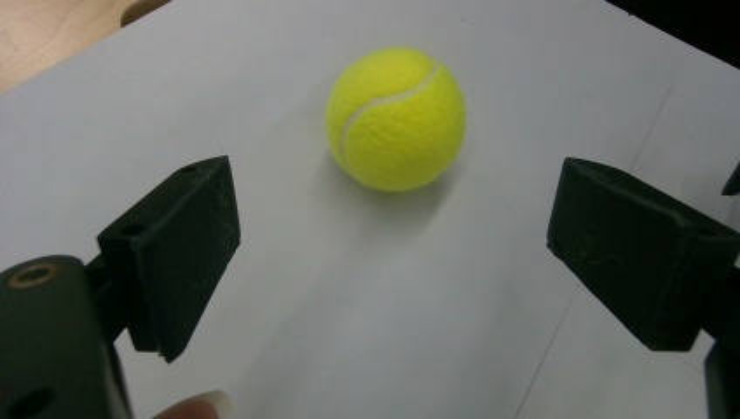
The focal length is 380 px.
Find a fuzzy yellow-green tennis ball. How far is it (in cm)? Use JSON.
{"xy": [397, 102], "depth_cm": 15.3}
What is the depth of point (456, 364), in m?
0.168
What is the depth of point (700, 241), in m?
0.062
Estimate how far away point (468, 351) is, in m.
0.171
